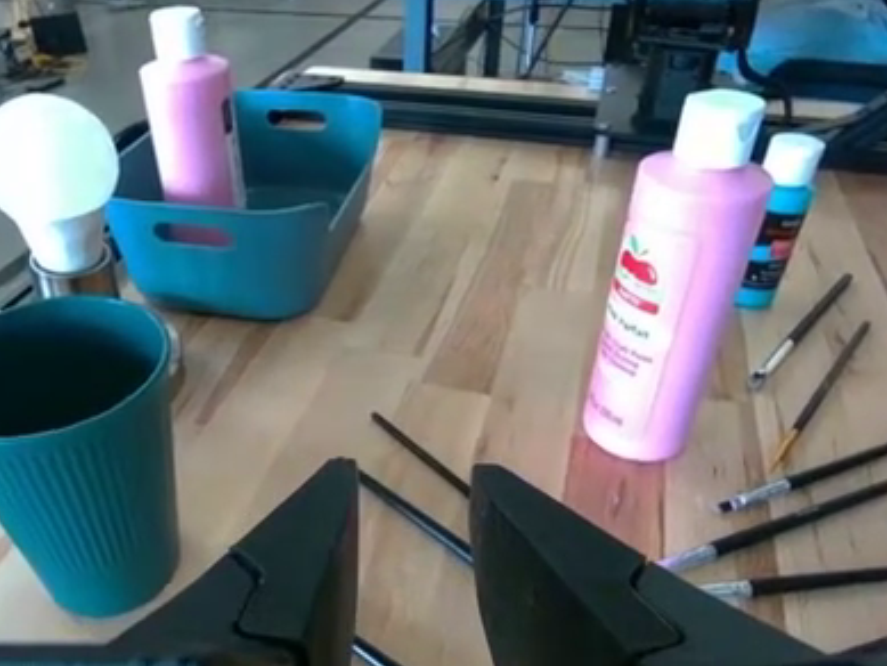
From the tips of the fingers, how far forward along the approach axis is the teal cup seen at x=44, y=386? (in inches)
6.7 in.
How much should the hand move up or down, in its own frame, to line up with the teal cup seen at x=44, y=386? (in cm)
4.4 cm down.
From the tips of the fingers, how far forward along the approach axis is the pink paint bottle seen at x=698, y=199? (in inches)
7.1 in.
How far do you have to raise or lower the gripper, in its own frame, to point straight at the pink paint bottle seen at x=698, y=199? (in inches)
1.0 in up.
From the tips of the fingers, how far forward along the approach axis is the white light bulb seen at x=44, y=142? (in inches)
8.8 in.
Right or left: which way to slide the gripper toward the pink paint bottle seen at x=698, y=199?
Right.
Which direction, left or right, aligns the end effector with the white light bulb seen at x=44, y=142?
Left.
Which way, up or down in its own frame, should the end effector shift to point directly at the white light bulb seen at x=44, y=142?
Up.
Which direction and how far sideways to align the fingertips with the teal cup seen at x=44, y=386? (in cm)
13.0 cm left.
